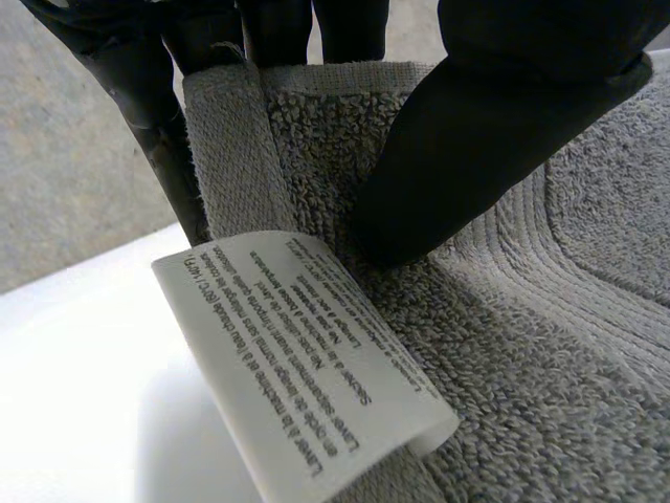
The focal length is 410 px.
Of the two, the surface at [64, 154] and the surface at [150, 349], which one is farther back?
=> The surface at [64, 154].
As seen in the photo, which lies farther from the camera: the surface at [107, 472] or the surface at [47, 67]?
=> The surface at [47, 67].
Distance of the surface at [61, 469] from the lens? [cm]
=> 24.2 cm.
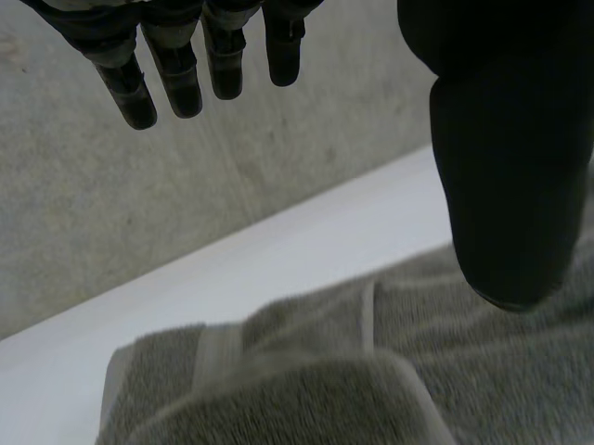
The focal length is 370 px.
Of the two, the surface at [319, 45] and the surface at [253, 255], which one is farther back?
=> The surface at [319, 45].
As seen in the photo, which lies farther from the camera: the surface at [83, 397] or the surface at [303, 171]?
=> The surface at [303, 171].
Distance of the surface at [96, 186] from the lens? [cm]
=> 61.8 cm.
